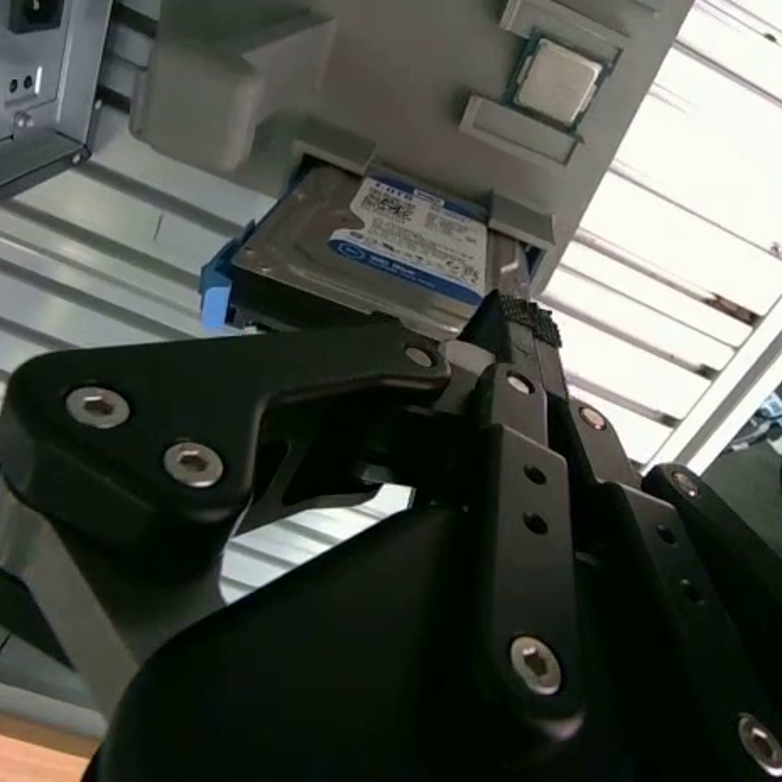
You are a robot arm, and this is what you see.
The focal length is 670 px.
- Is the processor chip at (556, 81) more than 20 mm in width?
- Yes.
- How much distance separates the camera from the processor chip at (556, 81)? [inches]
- 11.8 in.
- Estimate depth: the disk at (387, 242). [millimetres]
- 254 mm.
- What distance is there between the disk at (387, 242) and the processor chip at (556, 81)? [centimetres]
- 11.6 cm.
